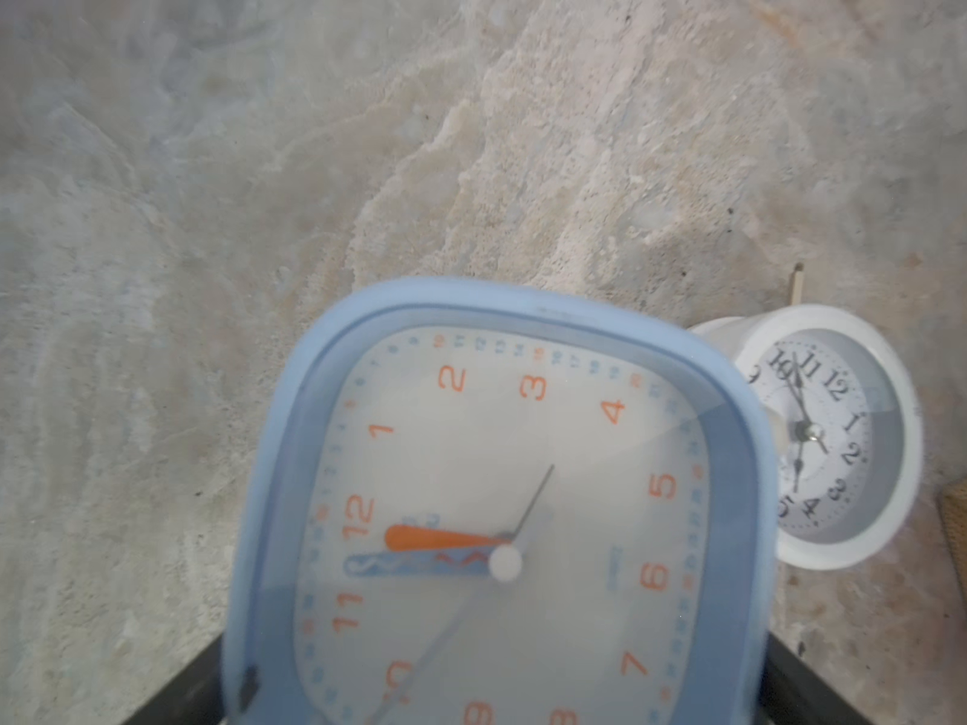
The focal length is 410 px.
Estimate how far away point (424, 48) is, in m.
0.167
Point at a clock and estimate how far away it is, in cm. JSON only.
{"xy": [825, 373], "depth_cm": 14.2}
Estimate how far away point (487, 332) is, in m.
0.078
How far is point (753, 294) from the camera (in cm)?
18.1
